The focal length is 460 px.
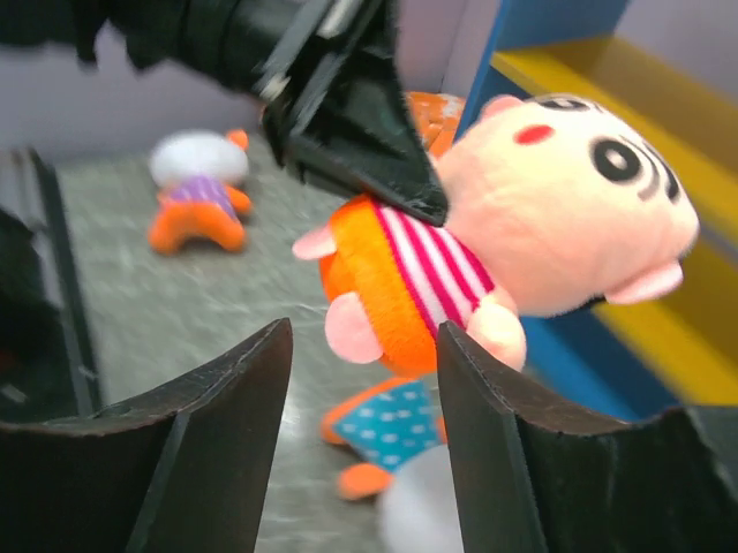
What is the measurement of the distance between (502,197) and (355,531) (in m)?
0.341

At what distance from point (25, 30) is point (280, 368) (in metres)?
0.213

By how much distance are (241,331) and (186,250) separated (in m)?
0.143

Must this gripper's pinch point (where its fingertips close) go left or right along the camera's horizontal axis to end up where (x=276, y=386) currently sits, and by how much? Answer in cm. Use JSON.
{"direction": "left", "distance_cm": 2.3}

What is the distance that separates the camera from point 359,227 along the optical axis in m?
0.216

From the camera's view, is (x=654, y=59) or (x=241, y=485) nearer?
(x=241, y=485)

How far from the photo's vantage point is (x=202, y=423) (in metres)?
0.077

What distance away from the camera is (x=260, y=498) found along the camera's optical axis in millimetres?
112

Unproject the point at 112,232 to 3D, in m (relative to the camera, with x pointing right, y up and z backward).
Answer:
(-0.337, 0.053, -0.570)

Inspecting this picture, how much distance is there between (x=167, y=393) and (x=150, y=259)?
20.71 inches

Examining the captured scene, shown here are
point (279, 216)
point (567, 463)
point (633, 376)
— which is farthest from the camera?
point (279, 216)

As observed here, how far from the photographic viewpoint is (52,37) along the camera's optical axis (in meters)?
0.215

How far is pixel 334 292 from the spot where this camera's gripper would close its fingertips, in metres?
0.067

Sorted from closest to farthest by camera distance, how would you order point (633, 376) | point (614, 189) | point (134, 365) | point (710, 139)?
point (614, 189) < point (710, 139) < point (134, 365) < point (633, 376)

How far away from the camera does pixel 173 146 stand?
1.912 feet

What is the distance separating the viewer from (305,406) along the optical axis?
0.465 m

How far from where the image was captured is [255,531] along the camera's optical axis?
0.354ft

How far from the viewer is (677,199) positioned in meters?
0.177

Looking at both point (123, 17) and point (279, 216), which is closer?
point (123, 17)

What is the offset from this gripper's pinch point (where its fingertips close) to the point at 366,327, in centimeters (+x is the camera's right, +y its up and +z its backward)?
(0.0, -0.6, -5.3)

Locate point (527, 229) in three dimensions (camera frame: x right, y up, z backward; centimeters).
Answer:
(6.2, 1.8, -18.6)

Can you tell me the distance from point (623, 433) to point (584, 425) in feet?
0.088

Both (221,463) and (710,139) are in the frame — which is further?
(710,139)

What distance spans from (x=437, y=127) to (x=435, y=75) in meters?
0.293

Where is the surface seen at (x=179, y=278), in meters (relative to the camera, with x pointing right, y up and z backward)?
(-0.238, -0.005, -0.542)

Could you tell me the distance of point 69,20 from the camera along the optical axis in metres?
0.210

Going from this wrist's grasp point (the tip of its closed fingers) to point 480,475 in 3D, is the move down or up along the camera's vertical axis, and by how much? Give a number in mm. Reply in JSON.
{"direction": "down", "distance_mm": 19}
